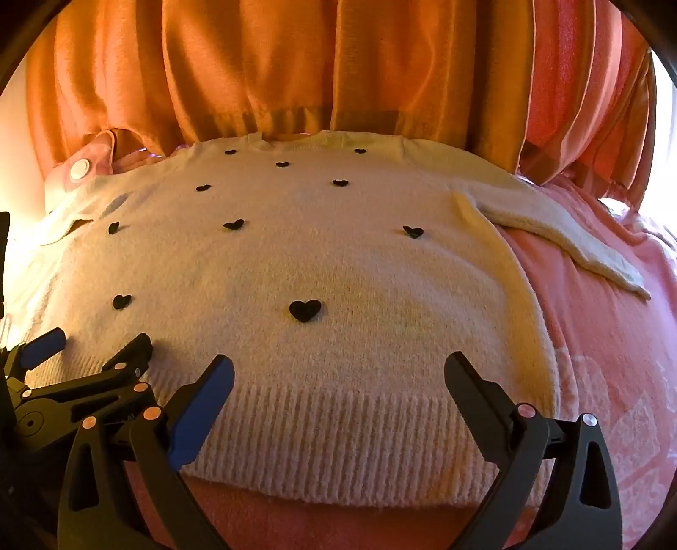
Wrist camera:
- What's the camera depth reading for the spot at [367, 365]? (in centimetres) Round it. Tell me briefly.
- The depth of the spot at [367, 365] is 13 centimetres.
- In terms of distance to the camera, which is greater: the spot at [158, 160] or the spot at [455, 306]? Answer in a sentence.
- In this photo, of the spot at [158, 160] and the spot at [455, 306], the more distant one is the spot at [158, 160].
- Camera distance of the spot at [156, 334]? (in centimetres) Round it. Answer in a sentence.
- The distance between the lens and the spot at [156, 334] is 14 centimetres.
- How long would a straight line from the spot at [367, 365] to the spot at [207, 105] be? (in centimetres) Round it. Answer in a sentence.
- A straight line from the spot at [367, 365] to the spot at [207, 105] would be 50 centimetres long.
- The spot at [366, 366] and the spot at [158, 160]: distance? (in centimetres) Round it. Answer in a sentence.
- The spot at [366, 366] and the spot at [158, 160] sit about 54 centimetres from each other.
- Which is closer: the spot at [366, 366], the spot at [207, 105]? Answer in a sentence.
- Checking the spot at [366, 366] against the spot at [207, 105], the one with less depth is the spot at [366, 366].
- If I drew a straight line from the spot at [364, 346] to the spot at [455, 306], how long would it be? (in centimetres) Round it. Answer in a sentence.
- A straight line from the spot at [364, 346] to the spot at [455, 306] would be 7 centimetres long.
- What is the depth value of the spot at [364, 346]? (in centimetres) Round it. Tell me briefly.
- The camera depth at the spot at [364, 346] is 14 centimetres.
